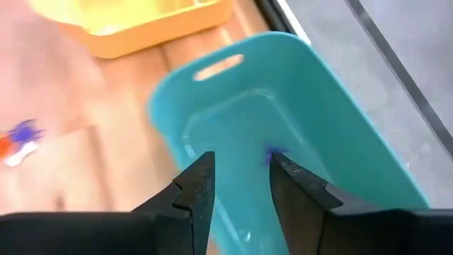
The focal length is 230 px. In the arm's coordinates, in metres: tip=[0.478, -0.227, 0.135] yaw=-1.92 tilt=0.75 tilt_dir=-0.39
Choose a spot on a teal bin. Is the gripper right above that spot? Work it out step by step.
Teal bin: at (276, 103)
Going straight down, the gripper lands at: (229, 194)
Offset right in the picture: about 0.052 m
Offset up in the picture: about 0.097 m
Picture right, in the arm's axes = (cos(yaw), sin(yaw)) = (cos(-1.92), sin(-1.92)) = (-0.342, -0.940)
Picture up, in the arm's axes = (-sin(yaw), cos(yaw)) = (0.940, -0.342)
Move = offset right * picture right + offset up * picture up = 0.052 * (-0.342, -0.940) + 0.097 * (0.940, -0.342) = (0.073, -0.082) m
New position = tip + move = (0.478, -0.227) + (0.073, -0.082) = (0.551, -0.309) m
Distance to move = sqrt(0.073^2 + (-0.082)^2) = 0.110 m
Lined up (within 0.02 m)? 0.110 >= 0.02, so no
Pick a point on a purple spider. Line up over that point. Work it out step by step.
Purple spider: at (24, 134)
Going straight down, the gripper lands at: (229, 194)
Offset right in the picture: about -0.208 m
Offset up in the picture: about 0.056 m
Picture right, in the arm's axes = (cos(yaw), sin(yaw)) = (cos(-1.92), sin(-1.92)) = (-0.342, -0.940)
Picture up, in the arm's axes = (-sin(yaw), cos(yaw)) = (0.940, -0.342)
Move = offset right * picture right + offset up * picture up = -0.208 * (-0.342, -0.940) + 0.056 * (0.940, -0.342) = (0.124, 0.176) m
New position = tip + move = (0.478, -0.227) + (0.124, 0.176) = (0.602, -0.051) m
Distance to move = sqrt(0.124^2 + 0.176^2) = 0.215 m
Lined up before moving (within 0.02 m)? 0.215 >= 0.02, so no
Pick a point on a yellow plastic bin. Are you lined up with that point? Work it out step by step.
Yellow plastic bin: at (122, 17)
Going straight down, the gripper lands at: (229, 194)
Offset right in the picture: about -0.131 m
Offset up in the picture: about 0.206 m
Picture right, in the arm's axes = (cos(yaw), sin(yaw)) = (cos(-1.92), sin(-1.92)) = (-0.342, -0.940)
Picture up, in the arm's axes = (-sin(yaw), cos(yaw)) = (0.940, -0.342)
Move = offset right * picture right + offset up * picture up = -0.131 * (-0.342, -0.940) + 0.206 * (0.940, -0.342) = (0.238, 0.053) m
New position = tip + move = (0.478, -0.227) + (0.238, 0.053) = (0.716, -0.174) m
Distance to move = sqrt(0.238^2 + 0.053^2) = 0.244 m
Lined up (within 0.02 m)? 0.244 >= 0.02, so no
